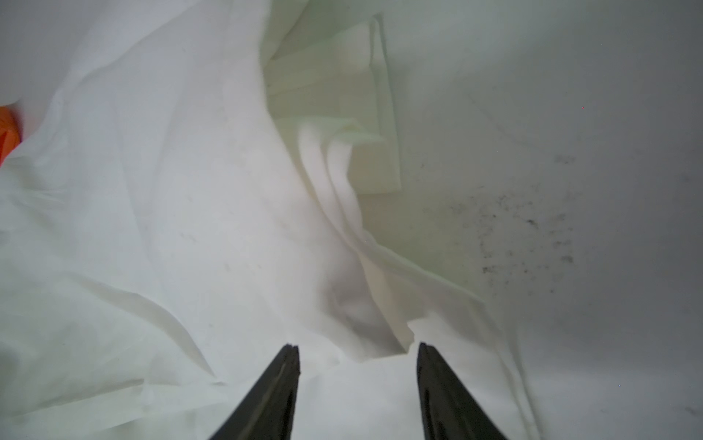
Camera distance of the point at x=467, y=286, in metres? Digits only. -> 0.116
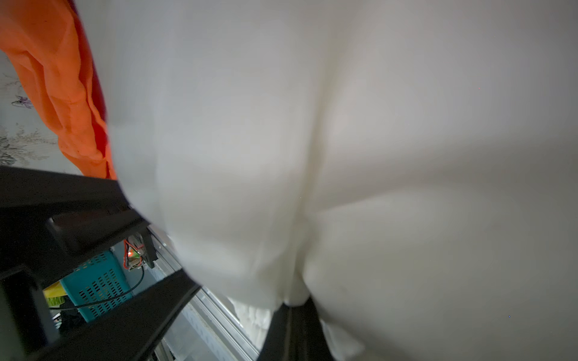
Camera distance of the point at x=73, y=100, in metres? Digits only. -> 0.182
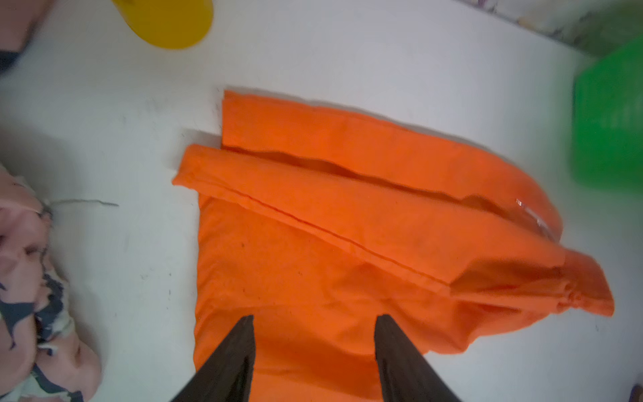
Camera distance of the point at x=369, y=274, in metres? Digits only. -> 0.289
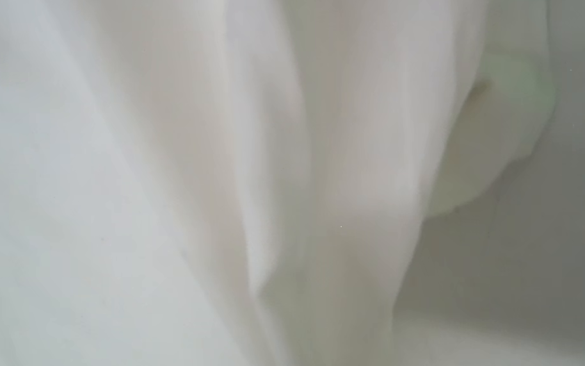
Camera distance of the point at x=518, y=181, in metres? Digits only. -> 0.153
